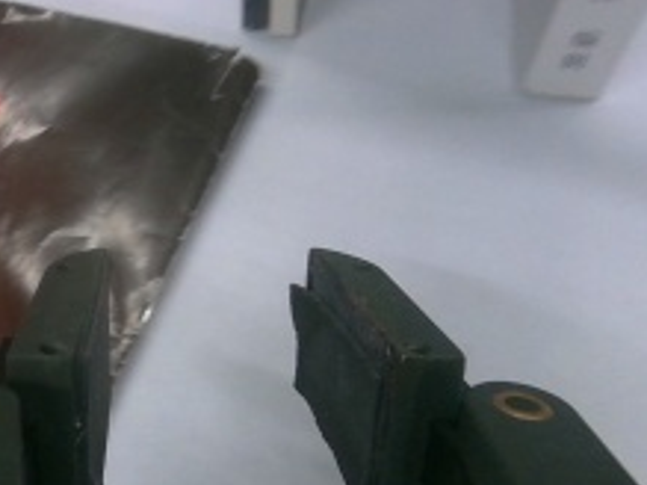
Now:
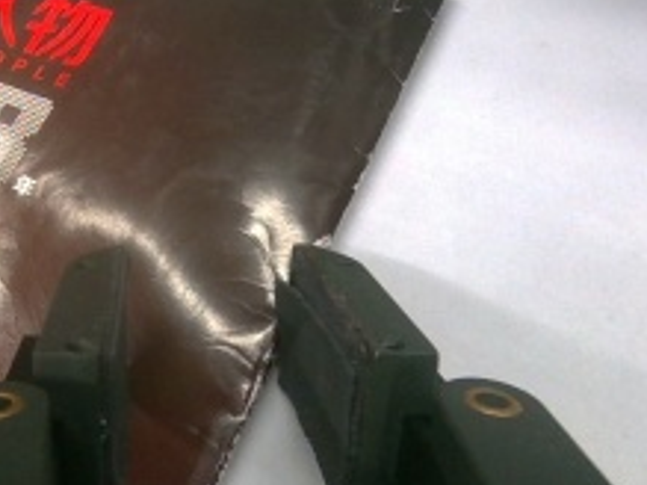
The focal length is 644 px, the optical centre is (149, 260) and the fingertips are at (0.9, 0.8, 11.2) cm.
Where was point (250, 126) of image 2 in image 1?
[104, 194]
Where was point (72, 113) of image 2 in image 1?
out of view
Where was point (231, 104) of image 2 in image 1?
[90, 177]
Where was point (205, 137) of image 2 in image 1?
[70, 204]
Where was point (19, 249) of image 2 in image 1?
out of view
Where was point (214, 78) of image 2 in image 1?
[76, 157]
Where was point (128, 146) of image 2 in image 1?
[12, 213]
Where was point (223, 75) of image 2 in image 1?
[83, 154]
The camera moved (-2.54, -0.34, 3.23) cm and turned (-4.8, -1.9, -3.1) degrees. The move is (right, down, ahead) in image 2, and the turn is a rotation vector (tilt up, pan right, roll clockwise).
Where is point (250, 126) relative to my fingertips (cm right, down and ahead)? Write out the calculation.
In image 1: (104, 194)
Lens distortion: small
Without the rotation = (104, 194) rotated by (4.8, 1.9, 3.1) degrees = (130, 137)
Disparity in x = 130 − 250 = -120 px
Pixels from centre = 130 − 149 = -19 px
Depth = (focal length × move right − pixels from centre × move ahead) ÷ disparity = (644 × (-2.54) − (-19) × 3.23) ÷ (-120) = (-1635.76 − (-61.37)) ÷ (-120) = -1574.39 ÷ (-120) = 13.1 cm
Right of the camera = (x − centre x) × depth ÷ focal length = (250 − 149) × 13.1 ÷ 644 = 2.1 cm
Down from the camera = (y − centre y) × depth ÷ focal length = (126 − 260) × 13.1 ÷ 644 = -2.7 cm
From the fingertips = (right, down, depth) − fingertips = (2.1, -2.7, 13.1) − (0.9, 0.8, 11.2) = (1.2, -3.5, 1.9) cm
Between the fingers? no
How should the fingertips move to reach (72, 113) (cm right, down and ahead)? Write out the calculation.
In image 1: out of view, so can't triangulate
Depth ≈ 14.4 cm
Right of the camera = (x − centre x) × depth ÷ focal length = (72 − 149) × 14.4 ÷ 644 = -1.7 cm
Down from the camera = (y − centre y) × depth ÷ focal length = (113 − 260) × 14.4 ÷ 644 = -3.3 cm
From the fingertips = (right, down, depth) − fingertips = (-1.7, -3.3, 14.4) − (0.9, 0.8, 11.2) = (-2.6, -4.1, 3.2) cm
Between the fingers? no
